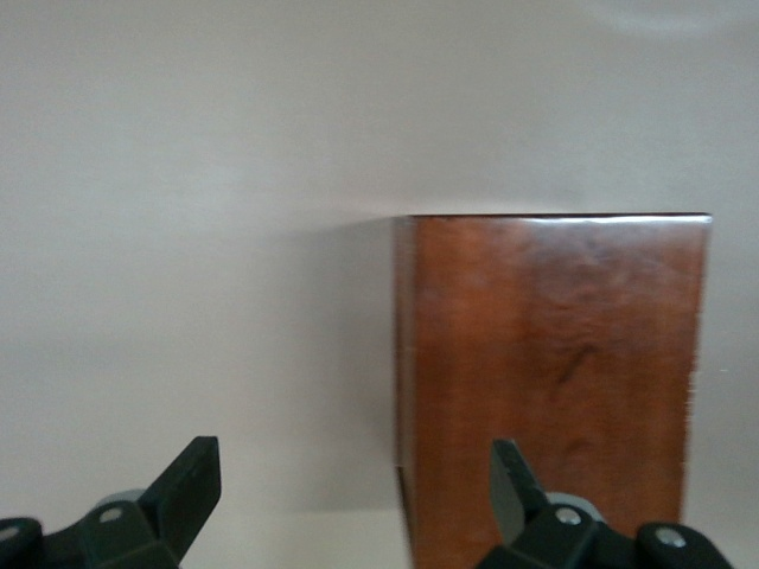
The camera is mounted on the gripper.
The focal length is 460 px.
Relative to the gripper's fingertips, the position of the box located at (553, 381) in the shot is higher.
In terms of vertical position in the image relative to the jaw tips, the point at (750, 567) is further down.
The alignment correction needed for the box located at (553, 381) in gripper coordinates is 16.1 cm right and 4.0 cm down.
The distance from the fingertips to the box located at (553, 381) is 29.2 cm.
